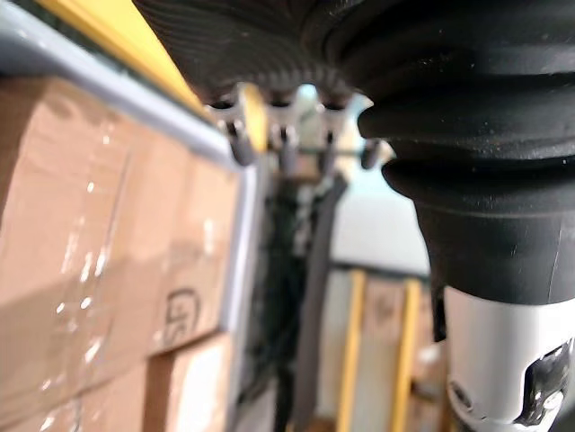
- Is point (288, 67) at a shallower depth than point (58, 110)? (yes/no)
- Yes.
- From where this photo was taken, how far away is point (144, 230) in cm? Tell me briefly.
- 28.1 centimetres.
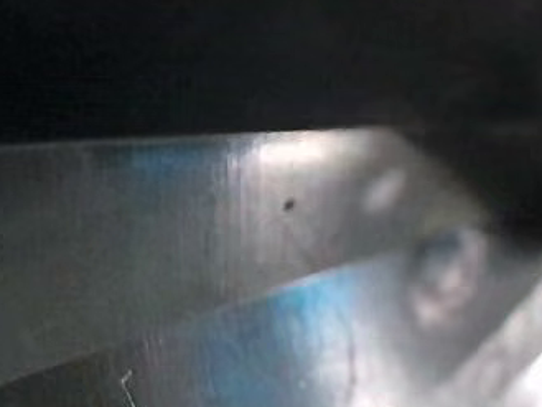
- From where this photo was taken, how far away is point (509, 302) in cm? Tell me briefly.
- 8.9 centimetres.
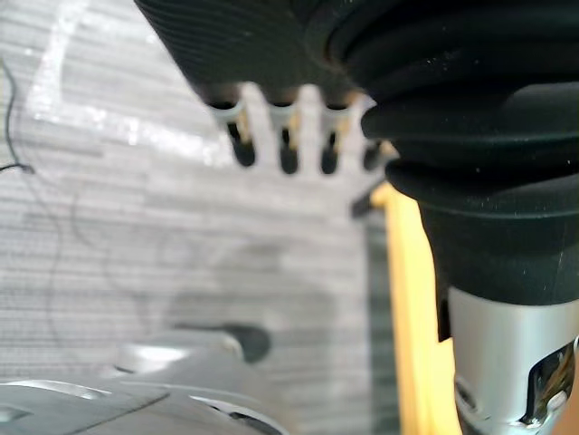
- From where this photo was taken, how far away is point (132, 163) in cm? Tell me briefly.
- 55.3 centimetres.
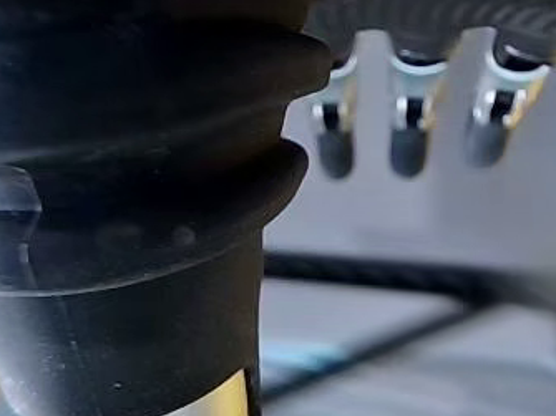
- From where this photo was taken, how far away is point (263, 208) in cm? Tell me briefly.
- 6.6 centimetres.
